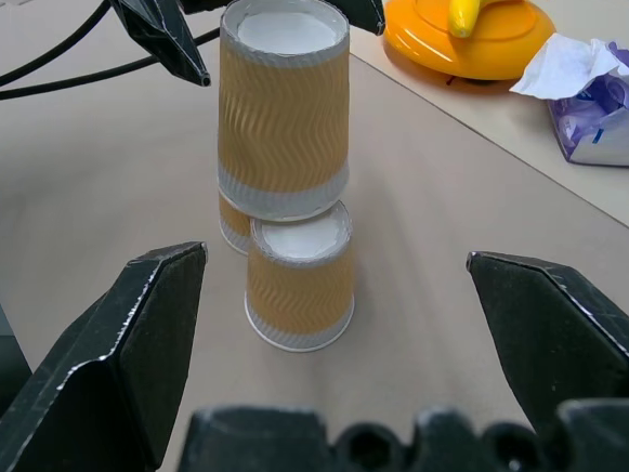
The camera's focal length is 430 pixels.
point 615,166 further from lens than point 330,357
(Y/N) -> Y
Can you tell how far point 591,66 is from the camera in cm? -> 37.7 centimeters
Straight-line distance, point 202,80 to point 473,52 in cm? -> 35.3 centimeters
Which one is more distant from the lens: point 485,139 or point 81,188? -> point 485,139
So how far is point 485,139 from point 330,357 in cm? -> 26.0 centimeters
